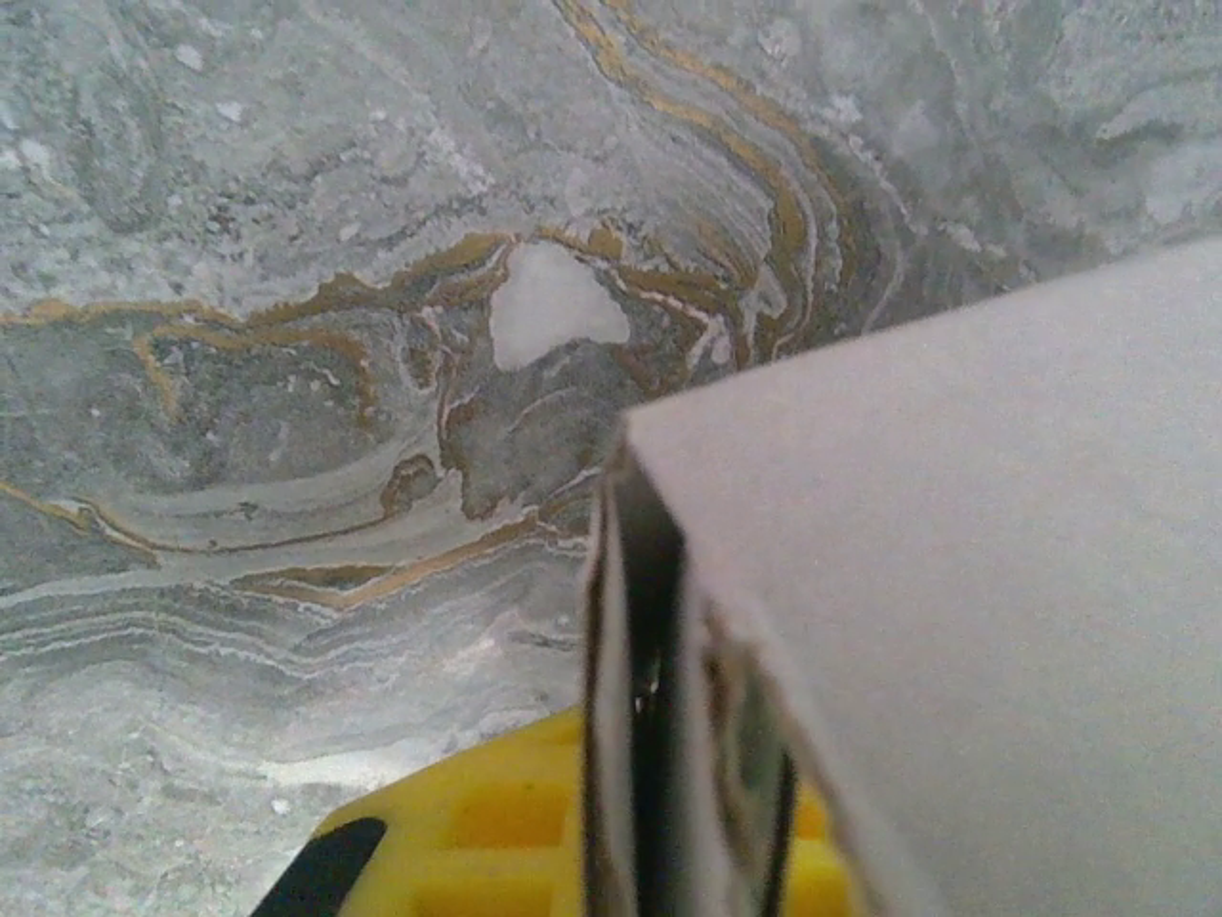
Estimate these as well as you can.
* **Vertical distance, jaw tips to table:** 37 millimeters.
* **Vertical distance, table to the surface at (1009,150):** 0 millimeters.
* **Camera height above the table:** 111 millimeters.
